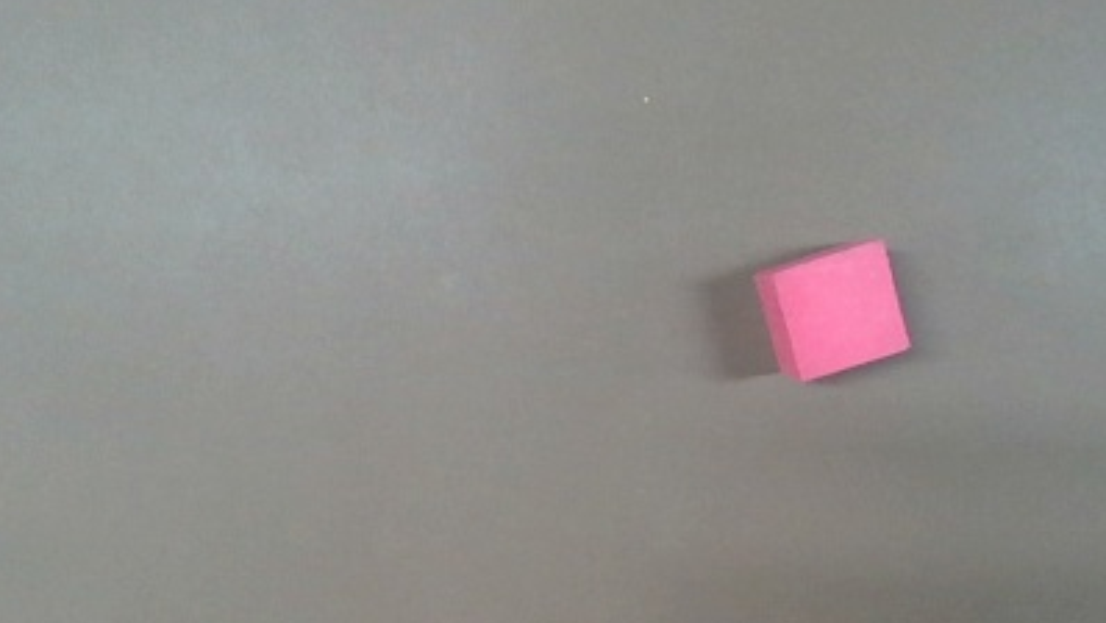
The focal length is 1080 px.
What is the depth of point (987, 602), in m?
0.65
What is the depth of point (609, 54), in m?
0.59
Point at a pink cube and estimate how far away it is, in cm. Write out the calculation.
Position in the image: (829, 304)
Edges: (771, 330), (896, 291)
Size in pixels = sqrt((896 - 771)^2 + (330 - 291)^2) = 131 px
Physical size: about 6.6 cm
Distance from the camera = focal length * physical size / size in pixels = 1080 * 6.6 / 131 = 54.4 cm
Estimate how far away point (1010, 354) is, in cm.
61.9
